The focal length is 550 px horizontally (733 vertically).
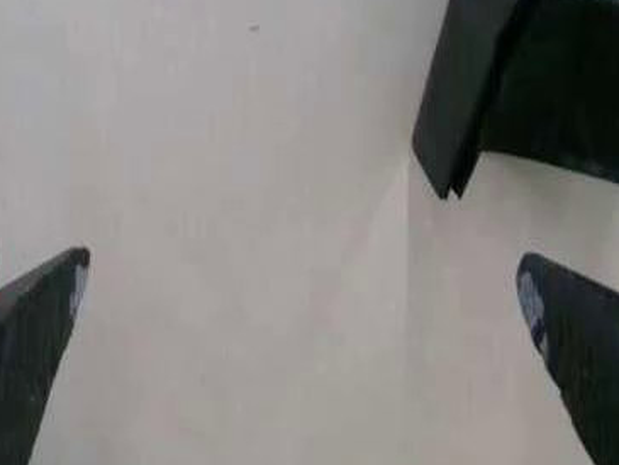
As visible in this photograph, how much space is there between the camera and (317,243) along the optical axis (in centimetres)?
57.2

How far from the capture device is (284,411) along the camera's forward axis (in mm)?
629

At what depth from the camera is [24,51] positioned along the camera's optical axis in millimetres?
488

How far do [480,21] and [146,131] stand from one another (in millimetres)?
305

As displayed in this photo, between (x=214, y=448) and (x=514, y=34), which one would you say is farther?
(x=214, y=448)

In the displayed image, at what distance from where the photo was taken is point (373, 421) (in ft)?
2.115

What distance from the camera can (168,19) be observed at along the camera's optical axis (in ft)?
1.602

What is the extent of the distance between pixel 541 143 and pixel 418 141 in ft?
0.352

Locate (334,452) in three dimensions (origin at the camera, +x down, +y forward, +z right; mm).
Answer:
(198, 653, 29)

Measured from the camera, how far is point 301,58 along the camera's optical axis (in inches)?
20.18

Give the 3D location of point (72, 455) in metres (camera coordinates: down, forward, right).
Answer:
(0.201, 0.623, -0.286)

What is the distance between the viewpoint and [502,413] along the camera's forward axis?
658 millimetres

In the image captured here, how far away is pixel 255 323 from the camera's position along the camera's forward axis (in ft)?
1.940

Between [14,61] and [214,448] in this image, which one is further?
[214,448]

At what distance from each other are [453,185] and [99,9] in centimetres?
33.5

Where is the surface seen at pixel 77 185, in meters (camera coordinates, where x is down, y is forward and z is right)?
(-0.035, 0.528, -0.233)

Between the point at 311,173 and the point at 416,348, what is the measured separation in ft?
0.649

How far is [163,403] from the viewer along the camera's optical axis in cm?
61.1

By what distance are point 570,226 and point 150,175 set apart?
43.6 cm

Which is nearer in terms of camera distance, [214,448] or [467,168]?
[467,168]

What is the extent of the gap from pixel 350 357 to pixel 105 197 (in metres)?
0.294
